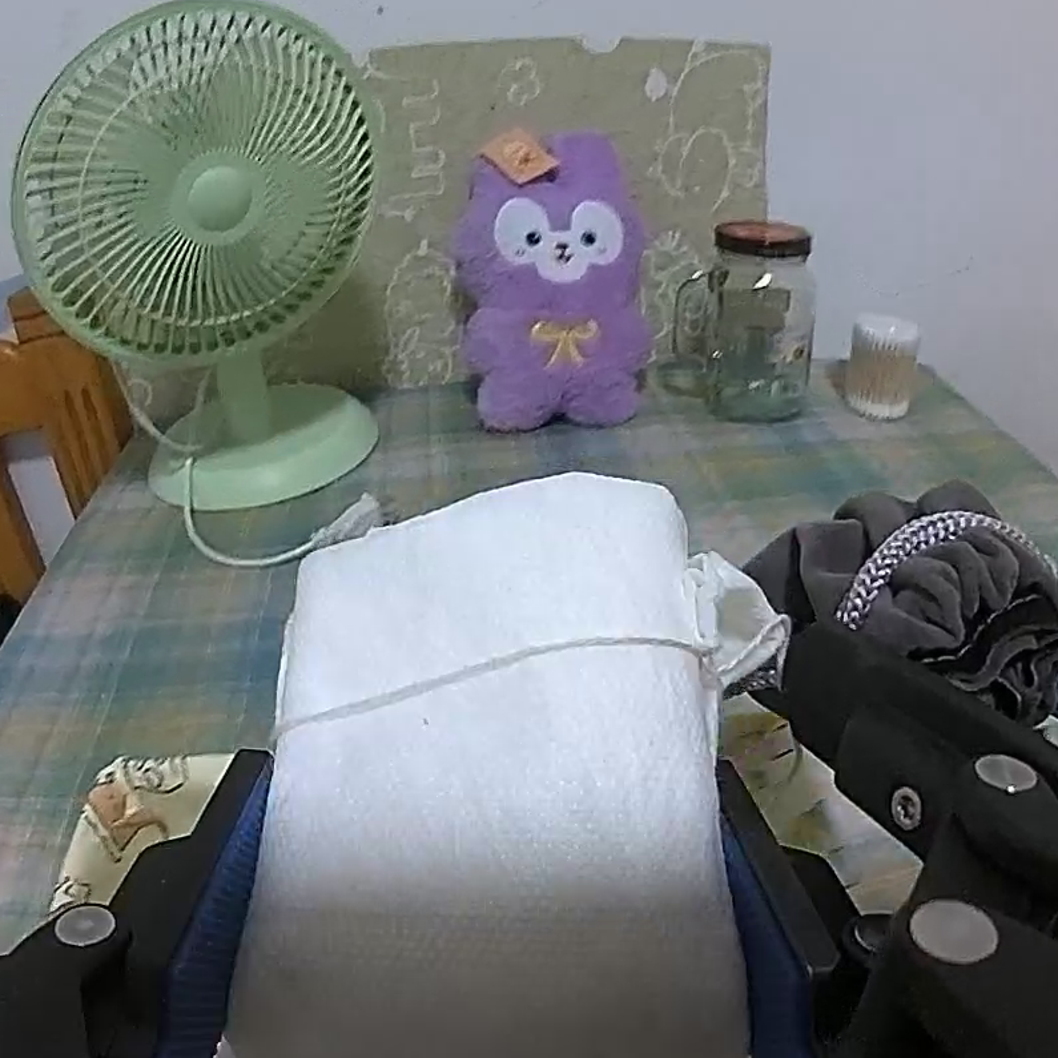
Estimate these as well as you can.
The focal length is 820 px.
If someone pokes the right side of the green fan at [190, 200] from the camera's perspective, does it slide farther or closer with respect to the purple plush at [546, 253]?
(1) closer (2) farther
2
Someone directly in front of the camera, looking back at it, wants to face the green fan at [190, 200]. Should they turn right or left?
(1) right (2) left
1
